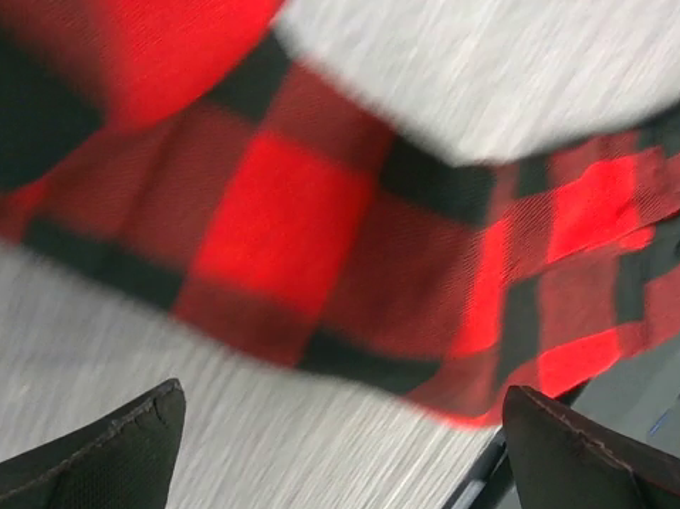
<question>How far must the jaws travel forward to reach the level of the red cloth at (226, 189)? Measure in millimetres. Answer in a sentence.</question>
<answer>The along-axis distance from the fingertips to the red cloth at (226, 189) works out to 40 millimetres.</answer>
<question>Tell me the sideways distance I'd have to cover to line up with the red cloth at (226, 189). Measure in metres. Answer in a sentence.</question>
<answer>In the left-right direction, the red cloth at (226, 189) is displaced from the claw by 0.032 metres to the left.</answer>
